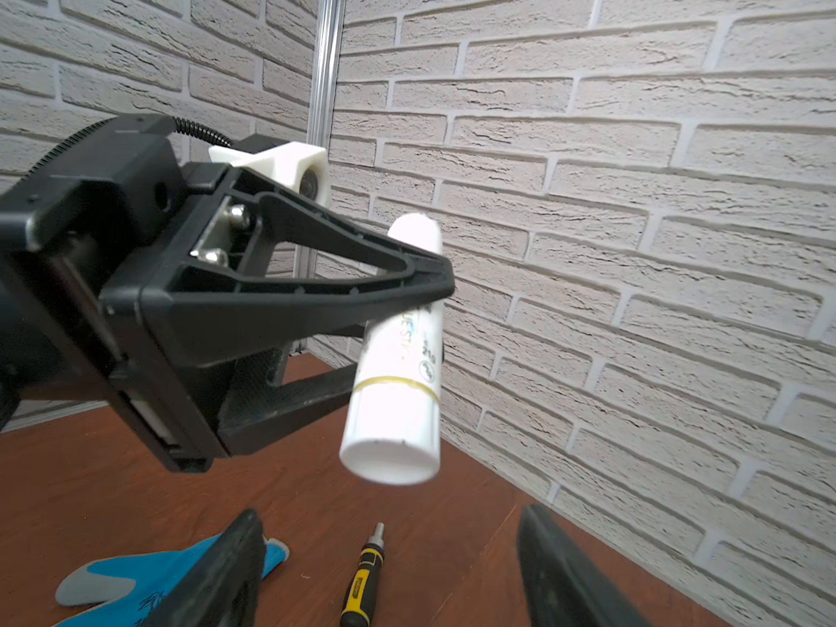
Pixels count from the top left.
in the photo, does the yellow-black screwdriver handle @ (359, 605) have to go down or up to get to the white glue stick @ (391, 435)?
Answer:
up
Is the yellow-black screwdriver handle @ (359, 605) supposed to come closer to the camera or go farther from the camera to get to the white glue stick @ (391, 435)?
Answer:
closer
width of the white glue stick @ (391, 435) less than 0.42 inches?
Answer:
No
